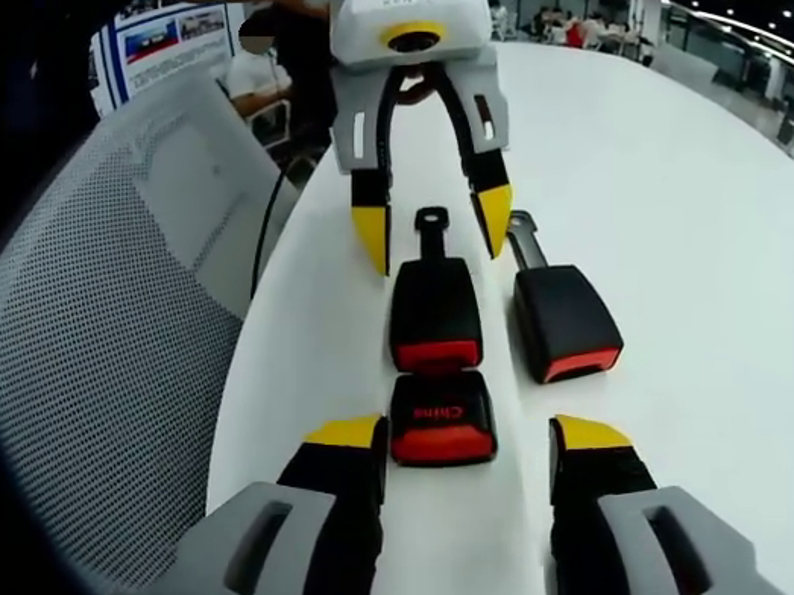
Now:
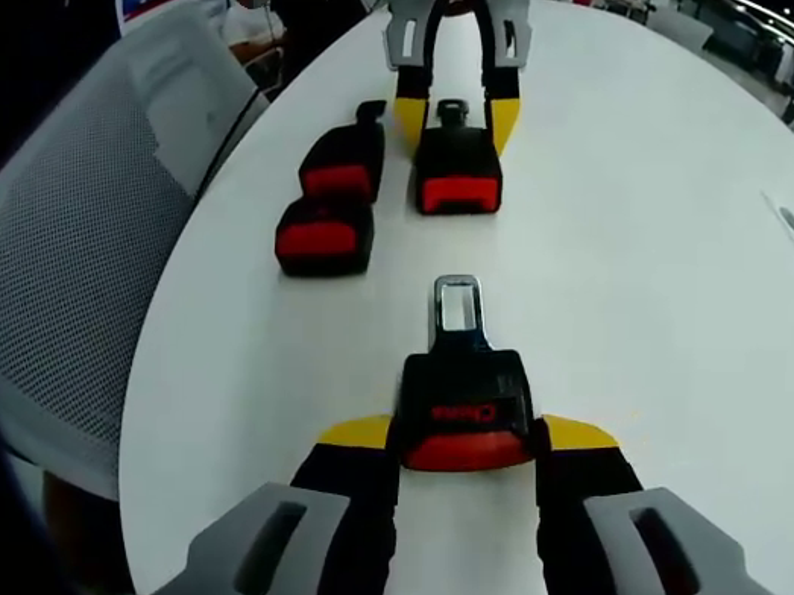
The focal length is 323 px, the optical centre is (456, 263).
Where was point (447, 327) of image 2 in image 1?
hidden
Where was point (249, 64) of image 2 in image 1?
[254, 117]
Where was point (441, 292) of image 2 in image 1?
hidden
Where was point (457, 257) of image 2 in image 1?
hidden
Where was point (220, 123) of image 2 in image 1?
[246, 222]
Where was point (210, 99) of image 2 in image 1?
[231, 192]
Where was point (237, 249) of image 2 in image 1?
[316, 419]
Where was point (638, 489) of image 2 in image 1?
on the gripper
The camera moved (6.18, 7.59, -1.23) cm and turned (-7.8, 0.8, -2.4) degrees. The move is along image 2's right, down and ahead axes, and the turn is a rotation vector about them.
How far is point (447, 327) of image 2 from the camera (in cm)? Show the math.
Match in image 1: hidden, so can't triangulate
Estimated depth ~ 14.6 cm
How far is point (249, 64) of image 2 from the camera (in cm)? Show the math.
Match in image 1: (254, 117)
Lens distortion: too large to triangulate
Estimated depth ~ 133.7 cm
